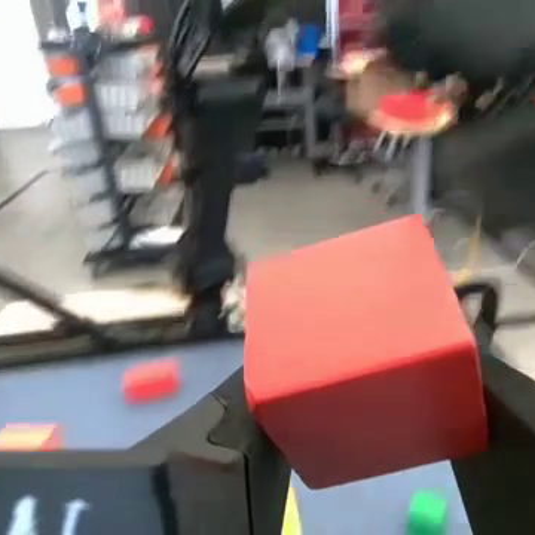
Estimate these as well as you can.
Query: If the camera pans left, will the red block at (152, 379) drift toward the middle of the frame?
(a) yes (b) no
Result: a
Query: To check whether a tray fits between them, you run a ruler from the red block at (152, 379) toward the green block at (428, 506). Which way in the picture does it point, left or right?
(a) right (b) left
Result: a
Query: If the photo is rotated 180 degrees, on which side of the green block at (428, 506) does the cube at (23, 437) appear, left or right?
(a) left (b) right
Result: b
